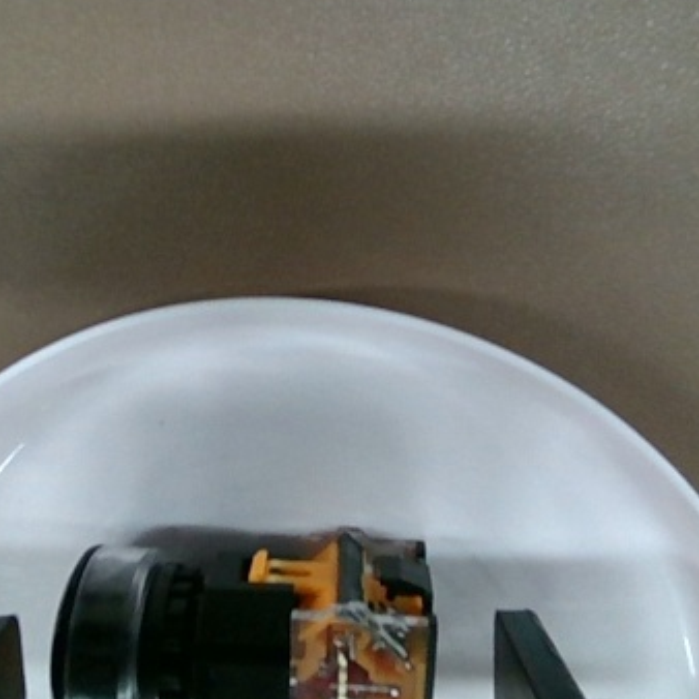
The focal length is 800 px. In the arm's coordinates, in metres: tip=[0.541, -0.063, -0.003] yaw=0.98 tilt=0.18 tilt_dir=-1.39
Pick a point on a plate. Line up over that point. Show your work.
Plate: at (307, 396)
Where the gripper would land: (257, 627)
Error right in the picture ≈ 0.011 m
Error up in the picture ≈ 0.048 m
Picture right, in the arm's axes = (cos(yaw), sin(yaw)) = (cos(0.98), sin(0.98)) = (0.557, 0.830)
Picture up, in the arm's axes = (-sin(yaw), cos(yaw)) = (-0.830, 0.557)
Move = error right × picture right + error up × picture up = 0.011 × (0.557, 0.830) + 0.048 × (-0.830, 0.557) = (-0.034, 0.036) m
New position = tip + move = (0.541, -0.063) + (-0.034, 0.036) = (0.507, -0.027) m
Length of the move = √((-0.034)² + 0.036²) = 0.050 m
Lined up already (within 0.02 m)? 0.050 ≥ 0.02, so no
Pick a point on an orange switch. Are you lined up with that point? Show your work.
Orange switch: at (265, 675)
Where the gripper would land: (257, 627)
Error right in the picture ≈ 0.006 m
Error up in the picture ≈ 0.003 m
Picture right, in the arm's axes = (cos(yaw), sin(yaw)) = (cos(0.98), sin(0.98)) = (0.557, 0.830)
Picture up, in the arm's axes = (-sin(yaw), cos(yaw)) = (-0.830, 0.557)
Move = error right × picture right + error up × picture up = 0.006 × (0.557, 0.830) + 0.003 × (-0.830, 0.557) = (0.001, 0.007) m
New position = tip + move = (0.541, -0.063) + (0.001, 0.007) = (0.542, -0.056) m
Length of the move = √(0.001² + 0.007²) = 0.007 m
Lined up (within 0.02 m)? 0.007 < 0.02, so yes
